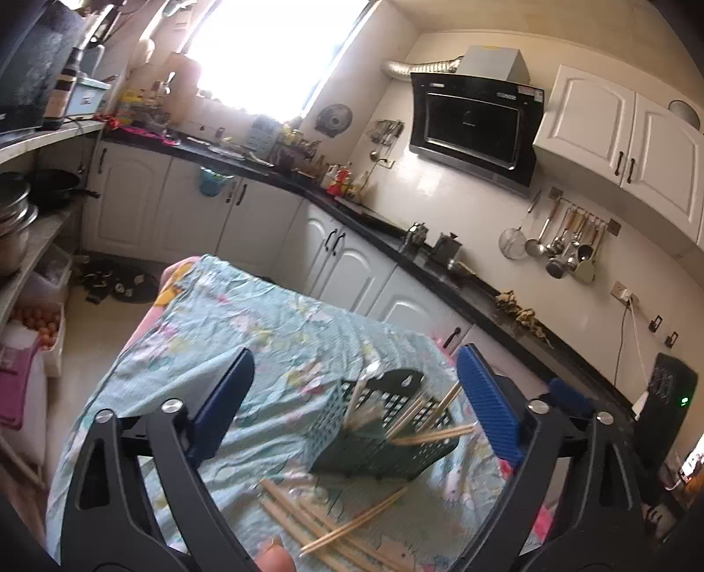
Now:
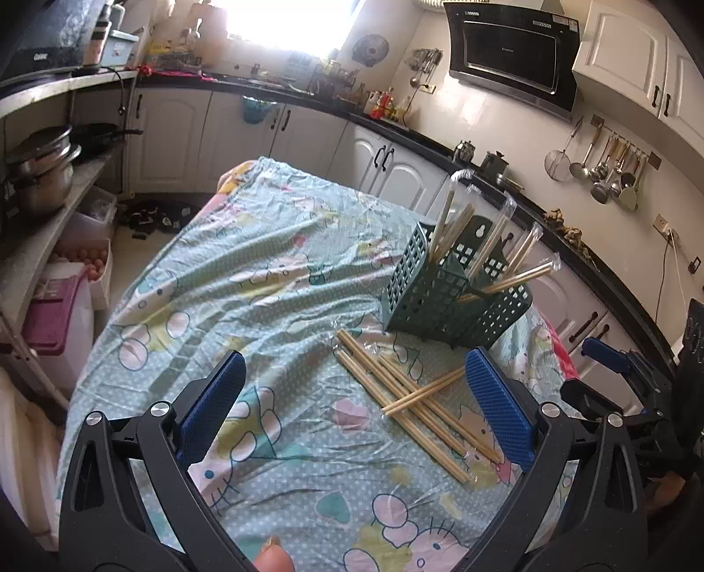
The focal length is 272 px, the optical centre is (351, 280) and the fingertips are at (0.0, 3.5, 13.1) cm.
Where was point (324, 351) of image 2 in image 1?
[248, 498]
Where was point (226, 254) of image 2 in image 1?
[157, 393]
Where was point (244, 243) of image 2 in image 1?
[175, 380]
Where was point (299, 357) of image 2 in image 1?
[225, 507]
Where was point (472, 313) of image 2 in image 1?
[396, 456]
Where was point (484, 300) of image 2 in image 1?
[406, 448]
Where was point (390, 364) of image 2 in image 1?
[311, 506]
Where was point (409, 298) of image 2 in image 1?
[329, 452]
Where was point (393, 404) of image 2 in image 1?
[312, 543]
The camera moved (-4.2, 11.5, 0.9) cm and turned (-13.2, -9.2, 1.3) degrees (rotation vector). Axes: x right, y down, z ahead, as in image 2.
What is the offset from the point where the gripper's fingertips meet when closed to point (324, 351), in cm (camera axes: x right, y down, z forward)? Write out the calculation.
In image 1: (248, 498)
Lens distortion: too large to triangulate
Depth ≈ 26.6 cm
Right of the camera ≈ -2.7 cm
Down from the camera ≈ 7.1 cm
Offset = (right, down, depth) - fingertips = (-2.7, 7.1, 26.6) - (0.0, 3.5, 13.1) = (-2.7, 3.6, 13.5) cm
Is that point where the fingertips would close? no
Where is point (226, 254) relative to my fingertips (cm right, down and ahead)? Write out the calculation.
In image 1: (157, 393)
Lens distortion: too large to triangulate
Depth ≈ 30.8 cm
Right of the camera ≈ -15.4 cm
Down from the camera ≈ -3.2 cm
Offset = (right, down, depth) - fingertips = (-15.4, -3.2, 30.8) - (0.0, 3.5, 13.1) = (-15.4, -6.7, 17.7) cm
Is that point where the fingertips would close? no
